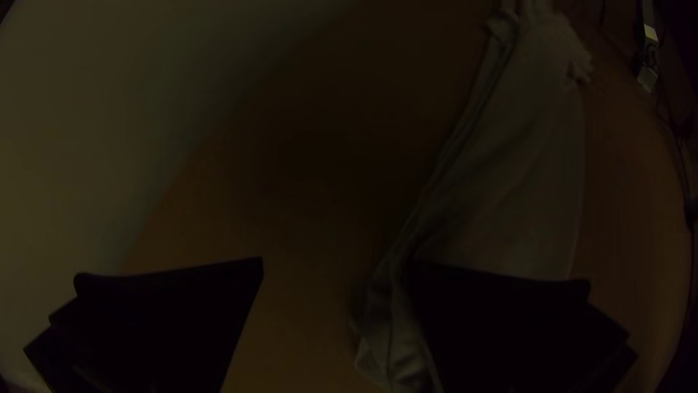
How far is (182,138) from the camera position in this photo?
30.1cm

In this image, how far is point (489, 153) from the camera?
200mm

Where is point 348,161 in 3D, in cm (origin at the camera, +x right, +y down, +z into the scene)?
(1.5, -3.7, 23.9)

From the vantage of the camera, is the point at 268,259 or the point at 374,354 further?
the point at 268,259

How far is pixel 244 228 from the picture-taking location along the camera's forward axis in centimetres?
24.0

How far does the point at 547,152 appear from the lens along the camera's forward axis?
0.590 feet

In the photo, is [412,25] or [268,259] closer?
[268,259]

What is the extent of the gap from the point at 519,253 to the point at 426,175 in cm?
10.7

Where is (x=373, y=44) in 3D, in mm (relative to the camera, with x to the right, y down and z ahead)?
(61, -236, 328)

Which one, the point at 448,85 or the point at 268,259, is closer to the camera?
the point at 268,259

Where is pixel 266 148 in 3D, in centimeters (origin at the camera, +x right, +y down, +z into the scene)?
(-7.8, -6.0, 28.2)

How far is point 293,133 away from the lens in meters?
0.280

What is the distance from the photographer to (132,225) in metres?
0.276

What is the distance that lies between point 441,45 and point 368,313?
35.6 cm

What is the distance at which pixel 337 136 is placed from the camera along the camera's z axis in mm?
258

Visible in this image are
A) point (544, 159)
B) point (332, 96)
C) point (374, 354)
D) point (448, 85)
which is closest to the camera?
point (374, 354)

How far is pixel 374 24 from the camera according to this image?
361mm

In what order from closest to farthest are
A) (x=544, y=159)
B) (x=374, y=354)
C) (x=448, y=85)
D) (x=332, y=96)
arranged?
(x=374, y=354)
(x=544, y=159)
(x=448, y=85)
(x=332, y=96)

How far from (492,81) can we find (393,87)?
0.418 ft

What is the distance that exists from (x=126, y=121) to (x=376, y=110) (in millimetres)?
302

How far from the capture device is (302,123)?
0.284m

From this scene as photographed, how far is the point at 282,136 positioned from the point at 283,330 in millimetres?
207

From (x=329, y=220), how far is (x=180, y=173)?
247 millimetres
